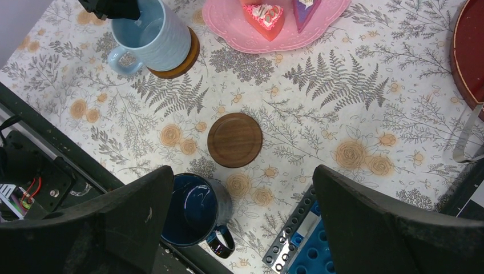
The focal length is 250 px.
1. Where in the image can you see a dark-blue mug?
(194, 208)
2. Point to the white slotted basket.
There isn't a white slotted basket in this view.
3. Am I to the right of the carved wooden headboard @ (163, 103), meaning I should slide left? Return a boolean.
The camera can't see the carved wooden headboard from here.
